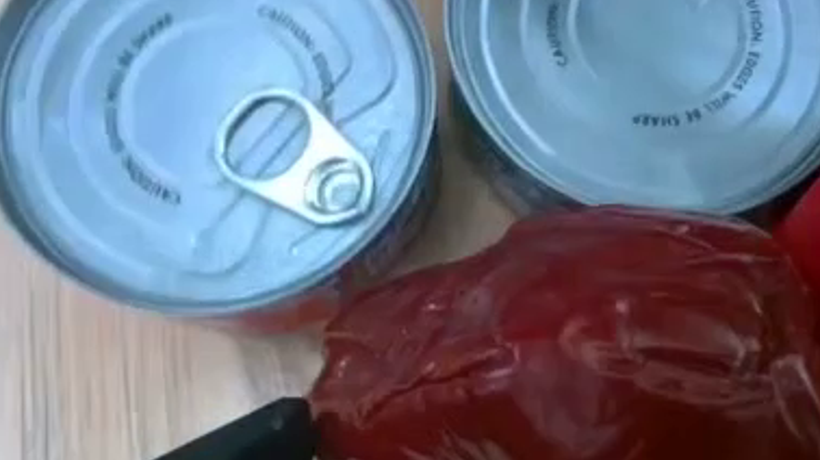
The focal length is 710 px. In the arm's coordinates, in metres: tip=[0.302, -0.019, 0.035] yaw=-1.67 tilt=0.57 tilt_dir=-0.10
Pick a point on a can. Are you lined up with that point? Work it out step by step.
Can: pixel (205, 85)
Spot straight below the gripper: (581, 428)
Offset right in the image ≈ -0.070 m
Offset up in the image ≈ 0.066 m
Image right, in the arm's axes = (cos(yaw), sin(yaw)) = (cos(-1.67), sin(-1.67)) = (-0.099, -0.995)
Image up, in the arm's axes = (-sin(yaw), cos(yaw)) = (0.995, -0.099)
Move = offset right × image right + offset up × image up = -0.070 × (-0.099, -0.995) + 0.066 × (0.995, -0.099) = (0.073, 0.063) m
Target = tip + move = (0.302, -0.019) + (0.073, 0.063) = (0.375, 0.044) m
Distance to move = √(0.073² + 0.063²) = 0.096 m
Lined up (within 0.02 m)? 0.096 ≥ 0.02, so no
